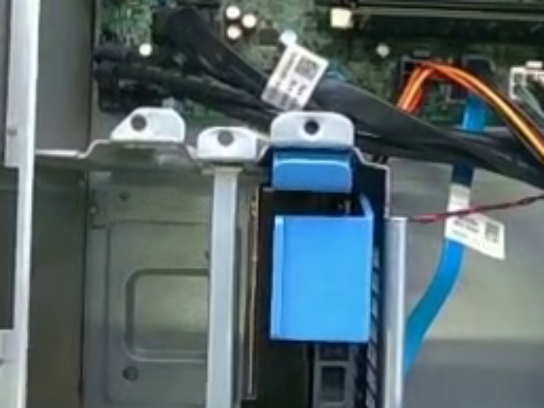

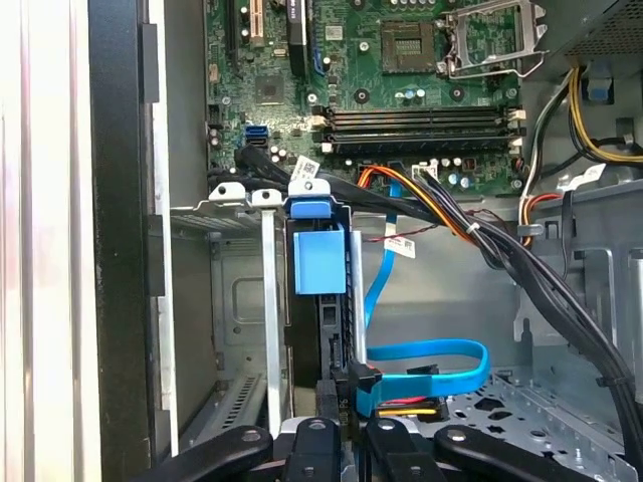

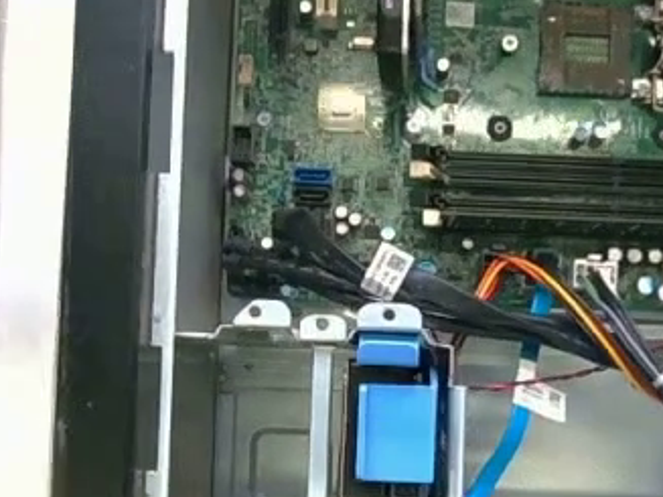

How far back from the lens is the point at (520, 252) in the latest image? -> Close to 0.35 meters.
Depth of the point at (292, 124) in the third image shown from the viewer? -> The camera is 0.37 meters from the point at (292, 124) in the third image shown.
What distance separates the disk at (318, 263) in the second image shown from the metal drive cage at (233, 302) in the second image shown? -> Approximately 0.17 meters.
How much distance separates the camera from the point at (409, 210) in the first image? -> It's about 0.28 meters away.
